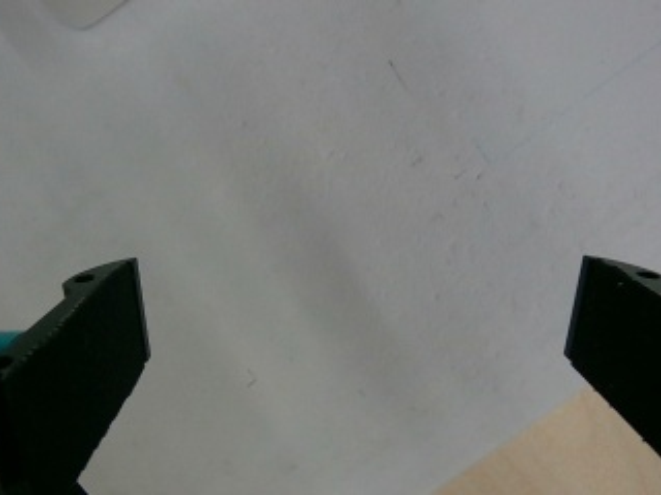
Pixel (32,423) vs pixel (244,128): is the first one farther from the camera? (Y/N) N.
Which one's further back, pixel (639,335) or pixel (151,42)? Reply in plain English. The more distant is pixel (151,42).
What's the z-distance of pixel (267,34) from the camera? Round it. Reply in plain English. It's about 19 centimetres away.
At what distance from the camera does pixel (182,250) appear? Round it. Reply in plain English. About 20 centimetres.
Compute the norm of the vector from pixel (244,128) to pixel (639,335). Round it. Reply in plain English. About 16 centimetres apart.
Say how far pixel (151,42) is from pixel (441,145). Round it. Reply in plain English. Looks like 13 centimetres.
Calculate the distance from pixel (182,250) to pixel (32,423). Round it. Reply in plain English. My estimate is 15 centimetres.
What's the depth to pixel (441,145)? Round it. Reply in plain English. Depth: 21 centimetres.
